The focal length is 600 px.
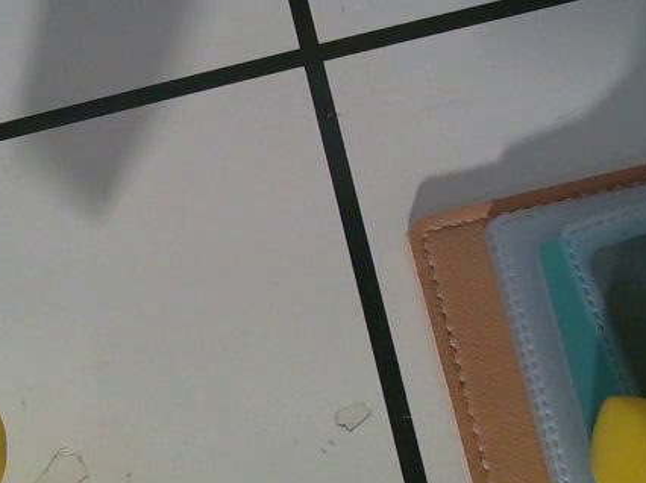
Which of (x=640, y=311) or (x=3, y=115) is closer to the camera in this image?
(x=640, y=311)

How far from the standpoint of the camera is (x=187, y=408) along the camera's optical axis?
0.111 metres

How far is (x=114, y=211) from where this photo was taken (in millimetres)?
117

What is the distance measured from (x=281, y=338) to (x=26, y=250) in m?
0.054

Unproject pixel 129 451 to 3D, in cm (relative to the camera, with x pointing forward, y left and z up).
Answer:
(11.0, 3.6, -3.9)

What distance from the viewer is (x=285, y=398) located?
111 mm

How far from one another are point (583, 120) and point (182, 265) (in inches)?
3.21

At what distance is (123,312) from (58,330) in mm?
13

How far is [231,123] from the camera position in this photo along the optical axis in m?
0.119

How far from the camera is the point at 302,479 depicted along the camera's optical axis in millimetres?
109

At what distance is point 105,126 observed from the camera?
0.120m

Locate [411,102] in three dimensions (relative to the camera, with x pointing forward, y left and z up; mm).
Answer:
(118, -17, 27)

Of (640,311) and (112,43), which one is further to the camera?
(112,43)

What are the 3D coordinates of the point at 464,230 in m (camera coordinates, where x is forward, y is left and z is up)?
(0.113, -0.026, 0.002)

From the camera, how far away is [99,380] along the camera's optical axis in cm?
11.2

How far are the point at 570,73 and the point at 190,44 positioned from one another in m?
0.076

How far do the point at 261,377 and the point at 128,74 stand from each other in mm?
67

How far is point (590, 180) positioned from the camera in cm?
11.3

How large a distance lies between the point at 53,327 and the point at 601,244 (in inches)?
3.96

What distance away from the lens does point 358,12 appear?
12.1 centimetres
